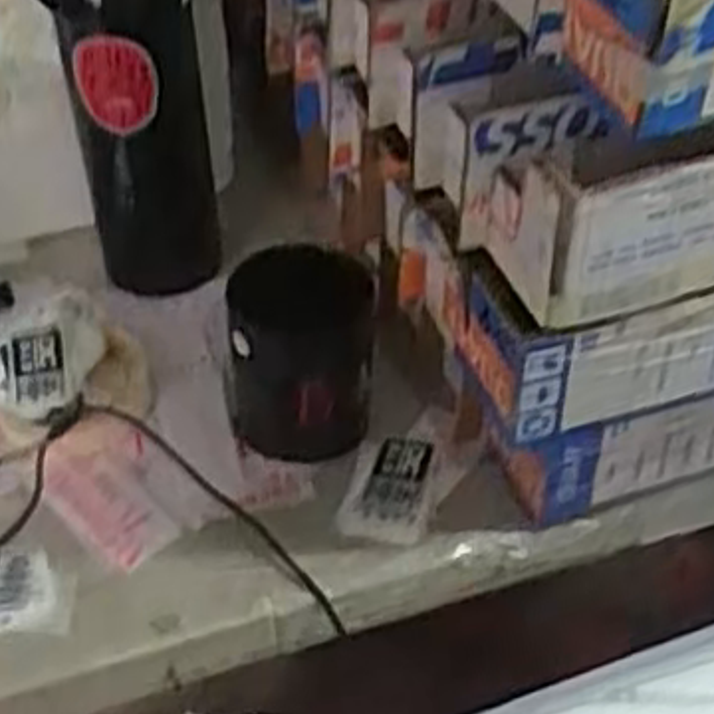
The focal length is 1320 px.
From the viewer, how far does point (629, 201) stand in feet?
1.78

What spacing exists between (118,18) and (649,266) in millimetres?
360

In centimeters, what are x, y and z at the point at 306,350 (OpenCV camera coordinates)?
(-3.0, -0.4, 76.4)

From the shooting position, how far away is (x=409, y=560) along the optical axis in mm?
711

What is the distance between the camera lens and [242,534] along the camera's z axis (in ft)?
2.37

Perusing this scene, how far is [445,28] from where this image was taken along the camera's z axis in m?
0.67

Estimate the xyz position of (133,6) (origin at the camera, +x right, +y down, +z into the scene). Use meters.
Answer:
(-0.126, -0.197, 0.759)

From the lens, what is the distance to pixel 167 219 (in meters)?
0.92

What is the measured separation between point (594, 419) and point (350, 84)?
0.850ft

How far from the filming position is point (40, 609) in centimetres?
68.4

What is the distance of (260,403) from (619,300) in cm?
26.1

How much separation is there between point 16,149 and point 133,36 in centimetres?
14.4

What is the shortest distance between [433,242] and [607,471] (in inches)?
6.01

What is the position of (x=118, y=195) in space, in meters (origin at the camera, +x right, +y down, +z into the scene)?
(-0.162, -0.109, 0.898)

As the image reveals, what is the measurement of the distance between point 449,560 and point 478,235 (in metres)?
0.19

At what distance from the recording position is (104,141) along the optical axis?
2.828 feet

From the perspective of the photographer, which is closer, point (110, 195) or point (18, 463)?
point (18, 463)

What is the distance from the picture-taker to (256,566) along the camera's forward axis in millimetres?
703

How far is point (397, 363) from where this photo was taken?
85.9 centimetres
